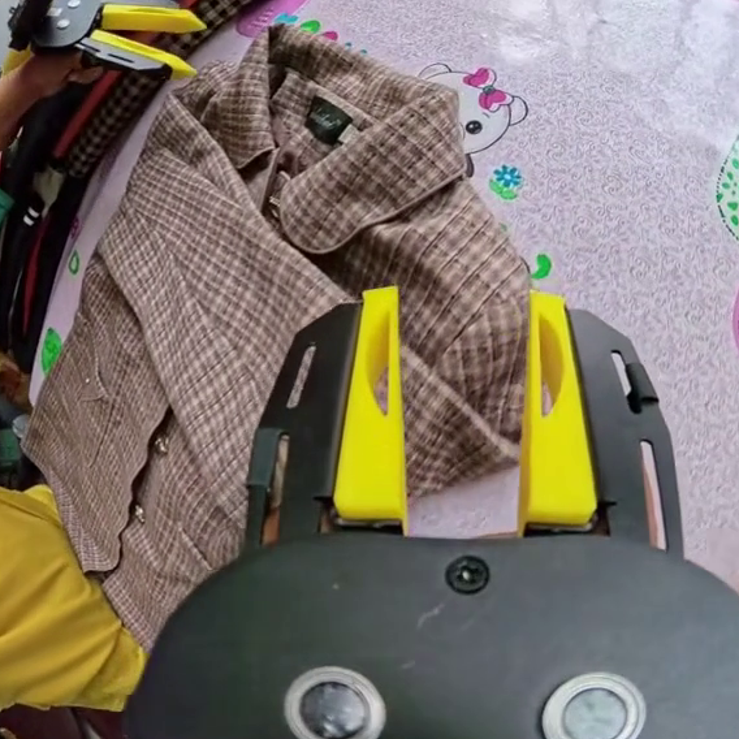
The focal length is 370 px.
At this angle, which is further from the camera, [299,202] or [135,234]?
[135,234]

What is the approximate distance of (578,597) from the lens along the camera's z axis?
0.044 m

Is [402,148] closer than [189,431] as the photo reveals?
Yes

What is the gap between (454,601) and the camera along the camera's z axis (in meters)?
0.048

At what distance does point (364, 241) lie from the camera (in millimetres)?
248

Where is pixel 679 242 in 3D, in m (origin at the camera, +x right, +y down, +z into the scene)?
(0.210, -0.079, 0.176)

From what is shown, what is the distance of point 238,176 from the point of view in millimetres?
324

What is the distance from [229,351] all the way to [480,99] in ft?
0.972

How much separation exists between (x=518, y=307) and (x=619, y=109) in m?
0.186

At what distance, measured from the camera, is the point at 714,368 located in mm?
173

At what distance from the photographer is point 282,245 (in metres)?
0.276

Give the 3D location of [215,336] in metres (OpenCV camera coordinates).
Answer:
(-0.133, -0.024, 0.307)

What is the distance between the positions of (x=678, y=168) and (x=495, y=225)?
0.151 metres

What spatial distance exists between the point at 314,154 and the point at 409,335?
18.5 cm

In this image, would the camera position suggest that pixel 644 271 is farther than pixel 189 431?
No

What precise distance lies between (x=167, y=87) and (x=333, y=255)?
0.491 meters

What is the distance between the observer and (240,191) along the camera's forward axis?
0.310 m

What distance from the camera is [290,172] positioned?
28.9cm

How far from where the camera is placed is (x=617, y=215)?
19.5cm

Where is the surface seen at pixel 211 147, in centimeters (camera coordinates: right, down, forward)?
(-18.7, -22.7, 34.0)

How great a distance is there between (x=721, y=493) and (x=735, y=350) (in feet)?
0.346
